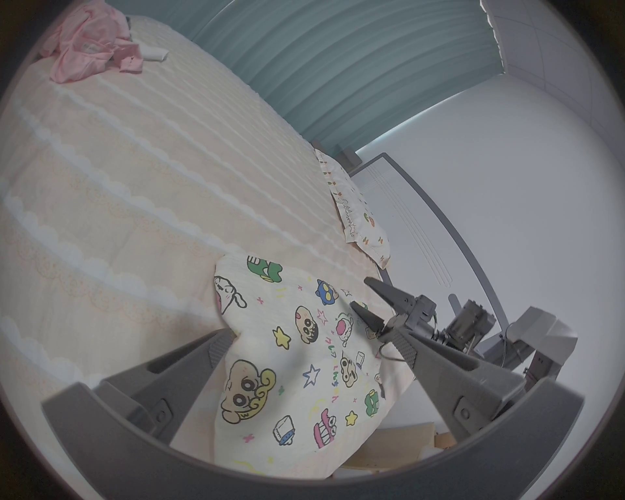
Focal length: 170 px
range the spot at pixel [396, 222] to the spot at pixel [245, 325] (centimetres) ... 100.8
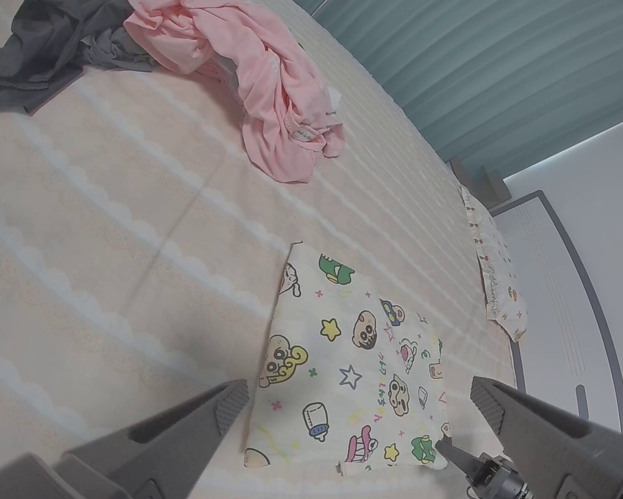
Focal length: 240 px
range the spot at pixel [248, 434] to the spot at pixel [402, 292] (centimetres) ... 32.2
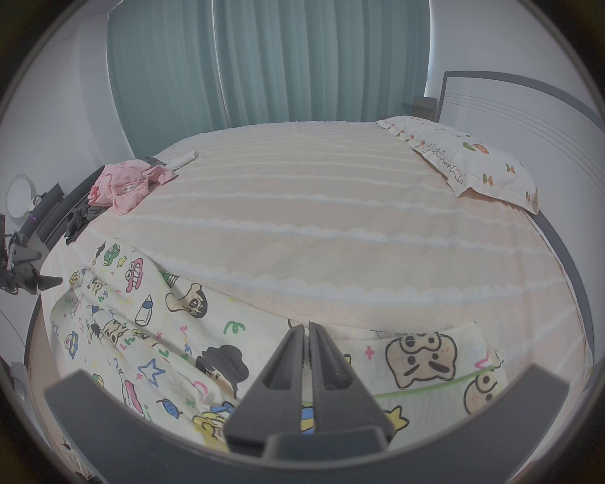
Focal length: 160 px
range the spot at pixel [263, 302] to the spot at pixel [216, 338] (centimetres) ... 5.3
